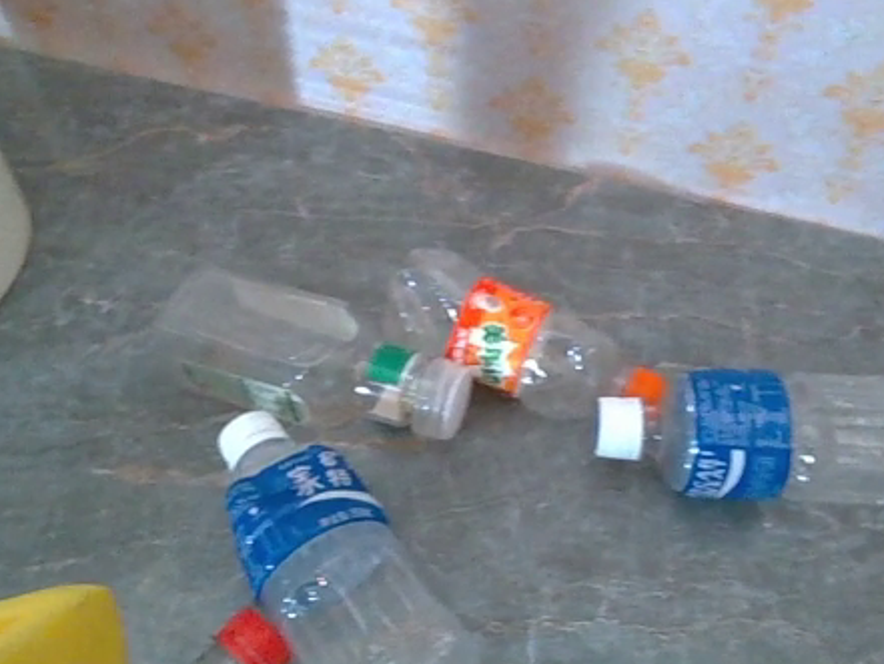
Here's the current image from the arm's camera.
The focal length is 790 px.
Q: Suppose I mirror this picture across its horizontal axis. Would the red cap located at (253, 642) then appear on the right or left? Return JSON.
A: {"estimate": "left"}
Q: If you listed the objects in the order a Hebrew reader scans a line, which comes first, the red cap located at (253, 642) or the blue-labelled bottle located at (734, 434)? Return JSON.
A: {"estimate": "the blue-labelled bottle"}
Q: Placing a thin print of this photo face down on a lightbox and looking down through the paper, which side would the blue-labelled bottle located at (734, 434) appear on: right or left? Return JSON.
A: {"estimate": "left"}
